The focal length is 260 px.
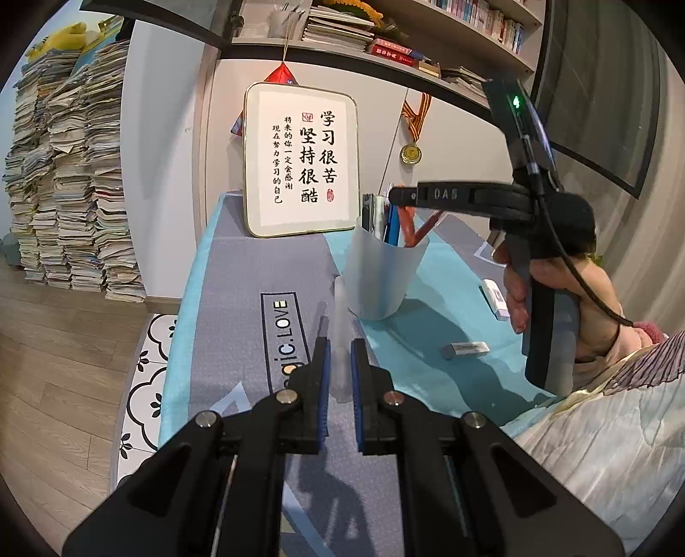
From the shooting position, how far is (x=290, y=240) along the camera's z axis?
0.375m

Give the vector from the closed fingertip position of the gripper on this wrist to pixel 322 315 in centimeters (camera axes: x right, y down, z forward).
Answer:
(-2.3, 0.3, 14.2)

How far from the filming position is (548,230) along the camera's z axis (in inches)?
4.27

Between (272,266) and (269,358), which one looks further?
(272,266)

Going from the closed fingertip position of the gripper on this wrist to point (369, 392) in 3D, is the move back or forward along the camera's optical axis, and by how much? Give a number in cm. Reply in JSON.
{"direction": "back", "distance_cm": 4.6}

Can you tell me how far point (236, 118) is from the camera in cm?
54.4

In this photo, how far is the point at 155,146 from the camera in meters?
0.478

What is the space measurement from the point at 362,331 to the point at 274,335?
3.57 inches

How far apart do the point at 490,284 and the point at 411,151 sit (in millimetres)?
501

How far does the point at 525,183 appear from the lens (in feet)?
0.385

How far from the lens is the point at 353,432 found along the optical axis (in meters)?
0.177

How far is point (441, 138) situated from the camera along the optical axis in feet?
2.266

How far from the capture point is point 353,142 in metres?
0.404

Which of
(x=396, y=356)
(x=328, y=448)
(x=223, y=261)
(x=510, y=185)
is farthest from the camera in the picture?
(x=223, y=261)

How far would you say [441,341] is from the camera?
27.7 centimetres

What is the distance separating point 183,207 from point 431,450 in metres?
0.763

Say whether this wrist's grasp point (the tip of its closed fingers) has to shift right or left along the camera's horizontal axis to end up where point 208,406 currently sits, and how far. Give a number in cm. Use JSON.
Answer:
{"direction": "left", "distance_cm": 10.3}

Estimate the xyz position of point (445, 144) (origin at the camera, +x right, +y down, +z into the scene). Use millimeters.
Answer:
(320, -427, 705)

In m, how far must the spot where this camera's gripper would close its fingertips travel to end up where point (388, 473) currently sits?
0.114

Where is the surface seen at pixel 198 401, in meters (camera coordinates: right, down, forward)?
(-0.112, 0.094, 0.164)

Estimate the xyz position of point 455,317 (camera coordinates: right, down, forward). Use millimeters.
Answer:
(145, 49, 317)

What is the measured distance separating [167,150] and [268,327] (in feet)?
1.927

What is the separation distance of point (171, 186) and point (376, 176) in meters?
0.590

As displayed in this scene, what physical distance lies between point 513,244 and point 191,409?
0.264 meters

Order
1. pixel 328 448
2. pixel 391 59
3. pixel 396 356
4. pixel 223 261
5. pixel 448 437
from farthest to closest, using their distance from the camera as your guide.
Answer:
pixel 391 59 > pixel 223 261 > pixel 396 356 > pixel 328 448 > pixel 448 437

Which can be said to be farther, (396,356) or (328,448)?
(396,356)

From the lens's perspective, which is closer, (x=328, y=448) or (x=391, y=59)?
(x=328, y=448)
